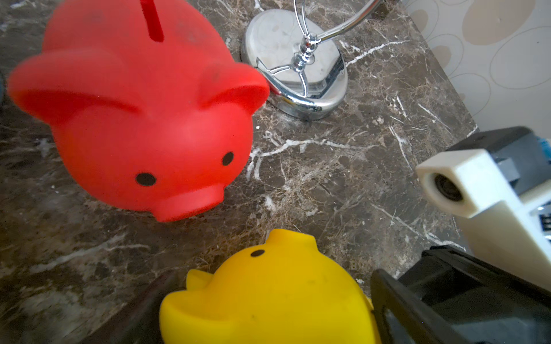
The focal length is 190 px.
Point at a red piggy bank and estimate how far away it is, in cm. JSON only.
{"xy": [142, 93], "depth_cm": 7.0}
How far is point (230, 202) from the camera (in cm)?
17.1
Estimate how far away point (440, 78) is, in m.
0.426
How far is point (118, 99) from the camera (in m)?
0.063
